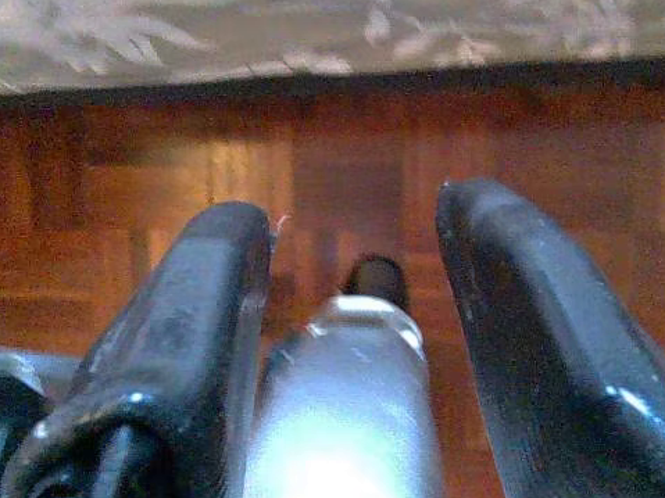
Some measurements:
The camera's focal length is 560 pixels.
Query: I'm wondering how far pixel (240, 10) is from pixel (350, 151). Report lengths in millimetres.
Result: About 295 mm
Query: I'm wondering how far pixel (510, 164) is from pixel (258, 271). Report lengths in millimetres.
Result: About 592 mm
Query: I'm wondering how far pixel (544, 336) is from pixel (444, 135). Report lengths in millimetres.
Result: About 592 mm
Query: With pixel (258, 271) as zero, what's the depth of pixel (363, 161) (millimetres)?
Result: About 556 mm
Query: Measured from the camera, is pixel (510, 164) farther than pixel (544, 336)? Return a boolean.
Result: True
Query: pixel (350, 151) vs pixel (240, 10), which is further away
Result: Pixel (350, 151)
